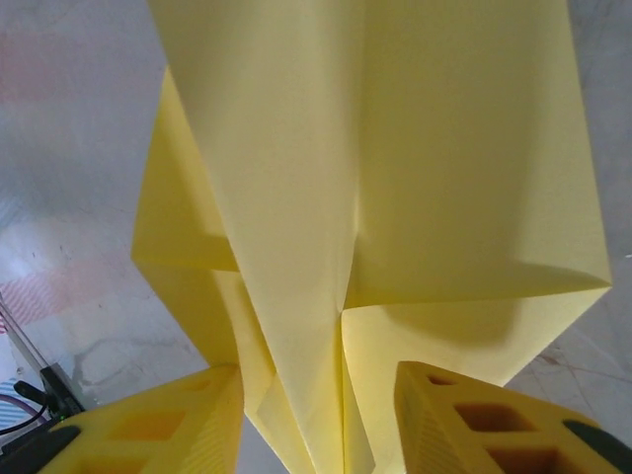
est. distance pixel 396,282 to the paper seen at 395,148: 3.0 cm
Distance (pixel 124,163, pixel 118,85): 3.4 cm
depth reading for pixel 118,85: 16.0 cm
real distance pixel 403,167 to pixel 467,206: 1.5 cm
farthest of the paper seen at 395,148 and pixel 348,374: Pixel 348,374
